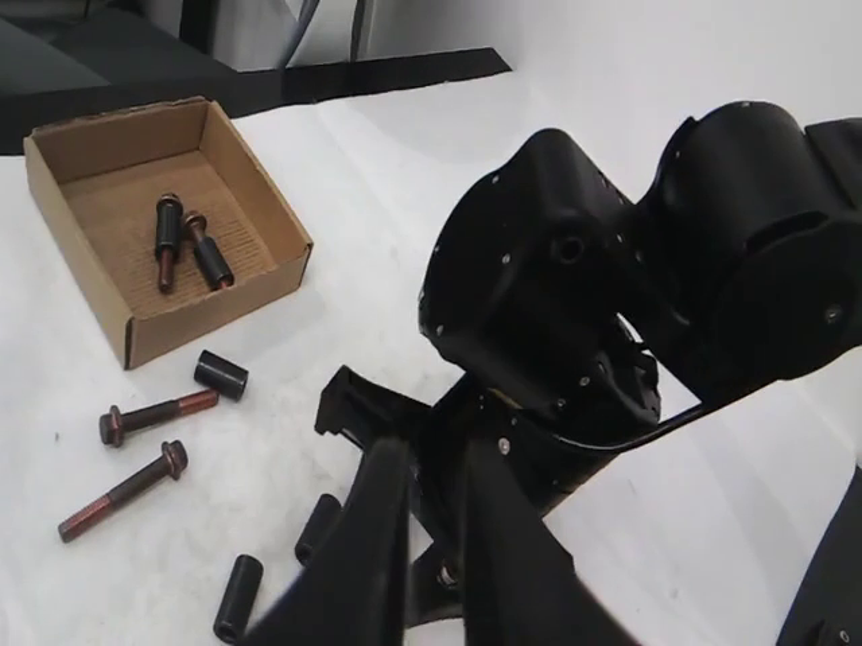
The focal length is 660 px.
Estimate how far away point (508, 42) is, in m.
0.826
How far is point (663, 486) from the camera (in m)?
0.491
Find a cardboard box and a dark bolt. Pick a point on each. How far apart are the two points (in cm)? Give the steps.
Cardboard box: at (100, 171), depth ~ 48.3 cm
Dark bolt: at (171, 463), depth ~ 35.8 cm
Offset in the image plane ~ 20.5 cm
Depth offset = 48.3 - 35.8 = 12.5 cm
Total distance = sqrt(offset in the image plane**2 + depth offset**2) = sqrt(20.5**2 + 12.5**2) = 24.0 cm
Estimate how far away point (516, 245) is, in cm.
21.4
